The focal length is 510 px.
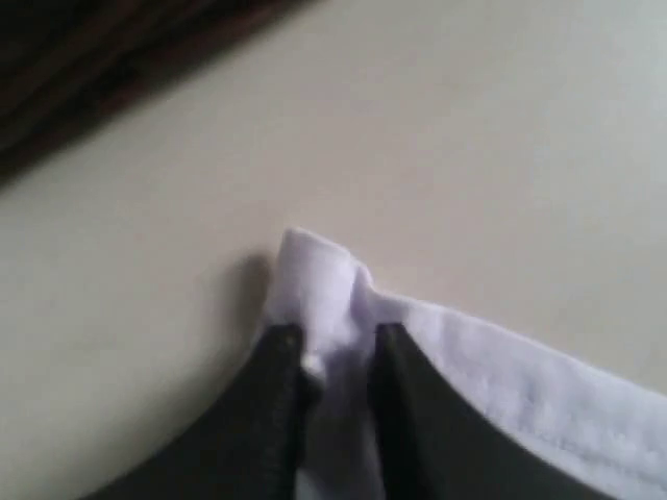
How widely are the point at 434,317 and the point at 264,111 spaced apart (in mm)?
67

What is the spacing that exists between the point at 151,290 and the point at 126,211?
0.068ft

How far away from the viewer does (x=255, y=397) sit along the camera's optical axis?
0.086 m

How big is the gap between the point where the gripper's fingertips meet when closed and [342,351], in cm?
0.4

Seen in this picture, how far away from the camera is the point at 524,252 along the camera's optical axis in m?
0.128

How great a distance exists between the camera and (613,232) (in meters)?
0.129

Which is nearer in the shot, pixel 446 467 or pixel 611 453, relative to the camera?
pixel 446 467

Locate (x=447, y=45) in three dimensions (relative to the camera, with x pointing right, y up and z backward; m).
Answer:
(0.030, 0.048, -0.136)

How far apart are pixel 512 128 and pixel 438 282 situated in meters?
0.044

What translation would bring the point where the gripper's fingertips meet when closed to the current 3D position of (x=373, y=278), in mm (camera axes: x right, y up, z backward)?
(9, 19, -7)

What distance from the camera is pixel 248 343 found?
125mm

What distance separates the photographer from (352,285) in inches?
4.98

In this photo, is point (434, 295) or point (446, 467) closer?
point (446, 467)

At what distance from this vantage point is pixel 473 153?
13.2 centimetres

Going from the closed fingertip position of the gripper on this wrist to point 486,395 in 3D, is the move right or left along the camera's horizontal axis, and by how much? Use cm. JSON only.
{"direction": "right", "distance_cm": 3.5}

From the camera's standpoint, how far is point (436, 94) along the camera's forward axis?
0.439 feet

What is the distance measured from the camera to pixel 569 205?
130 mm

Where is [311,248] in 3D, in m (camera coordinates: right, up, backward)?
(-0.005, -0.005, -0.125)

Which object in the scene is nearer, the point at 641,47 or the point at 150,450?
the point at 150,450

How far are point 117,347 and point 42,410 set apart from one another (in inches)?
0.88

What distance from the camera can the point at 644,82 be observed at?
0.440 ft

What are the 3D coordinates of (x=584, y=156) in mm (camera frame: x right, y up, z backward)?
(64, 18, -131)

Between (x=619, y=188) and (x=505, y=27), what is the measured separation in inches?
1.99

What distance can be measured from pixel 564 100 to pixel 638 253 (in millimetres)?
43
